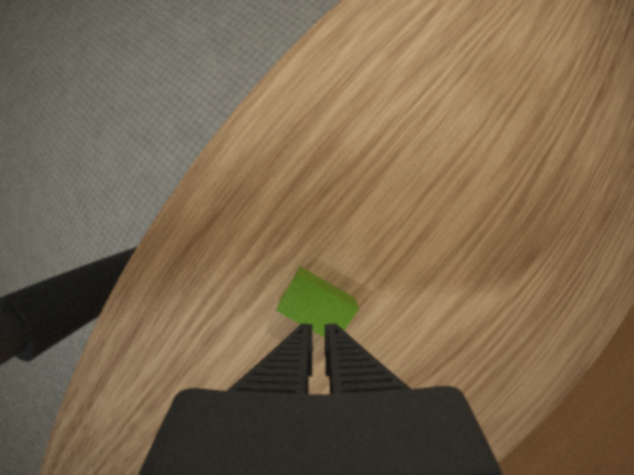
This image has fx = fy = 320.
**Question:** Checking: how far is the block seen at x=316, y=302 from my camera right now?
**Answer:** Close to 23.6 cm.

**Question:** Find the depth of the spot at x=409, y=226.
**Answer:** Looks like 25.3 cm.

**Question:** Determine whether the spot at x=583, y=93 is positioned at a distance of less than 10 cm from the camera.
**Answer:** Nope

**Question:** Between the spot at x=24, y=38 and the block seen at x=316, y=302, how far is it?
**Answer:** roughly 184.9 cm

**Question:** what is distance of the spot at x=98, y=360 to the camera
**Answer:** About 27.6 cm.

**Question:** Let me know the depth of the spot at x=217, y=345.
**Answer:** It's 27.0 cm away.

